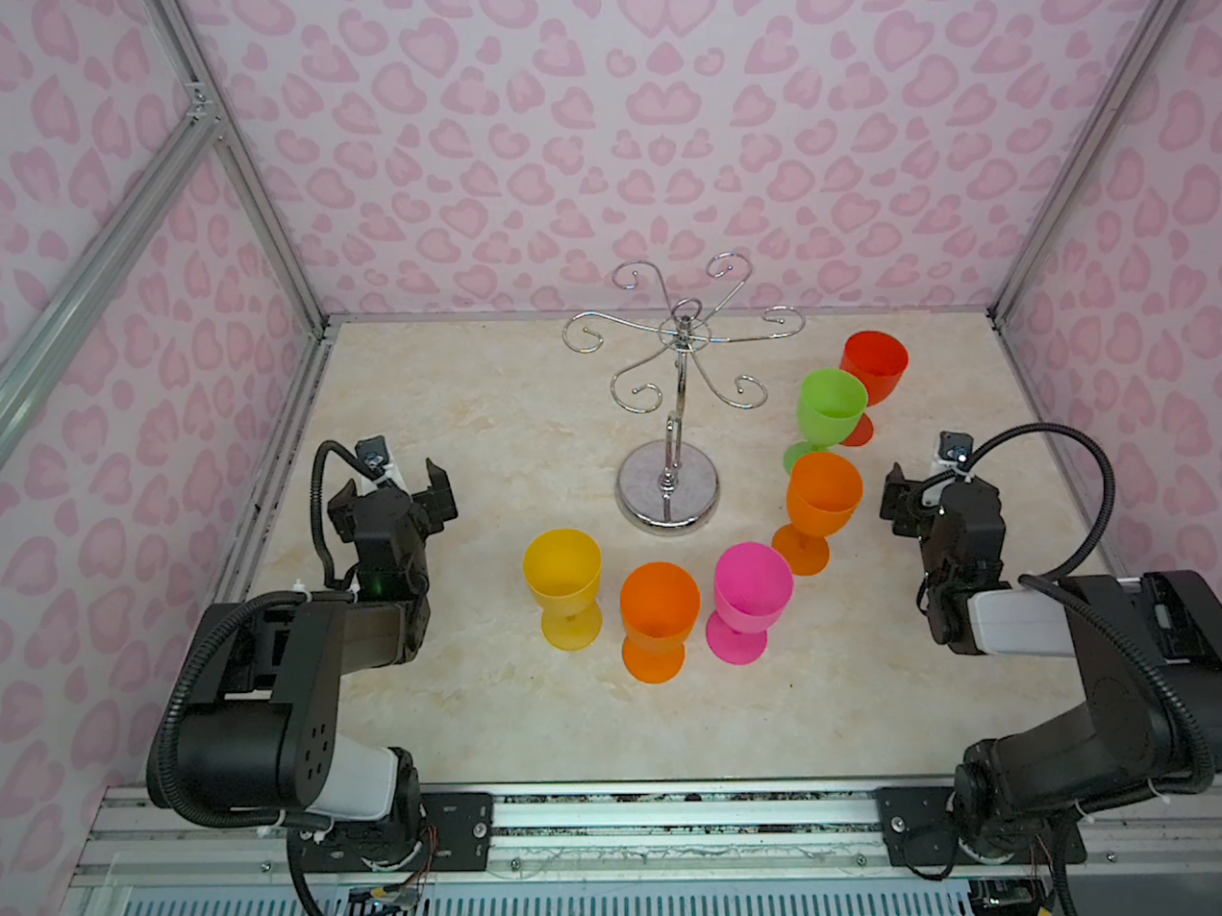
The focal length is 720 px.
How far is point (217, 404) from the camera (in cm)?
99.4
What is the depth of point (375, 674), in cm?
85.7
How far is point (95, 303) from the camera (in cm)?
71.9
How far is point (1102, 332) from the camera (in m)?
1.033
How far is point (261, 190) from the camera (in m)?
1.048
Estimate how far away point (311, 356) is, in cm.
123.2
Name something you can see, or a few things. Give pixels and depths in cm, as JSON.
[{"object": "yellow plastic wine glass", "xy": [564, 569], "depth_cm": 82.6}, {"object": "green plastic wine glass", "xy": [834, 403], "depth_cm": 96.8}, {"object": "pink plastic wine glass", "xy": [753, 589], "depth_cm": 78.5}, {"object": "red plastic wine glass", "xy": [880, 358], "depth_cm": 95.7}, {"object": "chrome wine glass rack", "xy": [670, 485], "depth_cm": 99.8}, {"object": "aluminium base rail", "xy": [744, 838], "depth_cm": 75.2}]
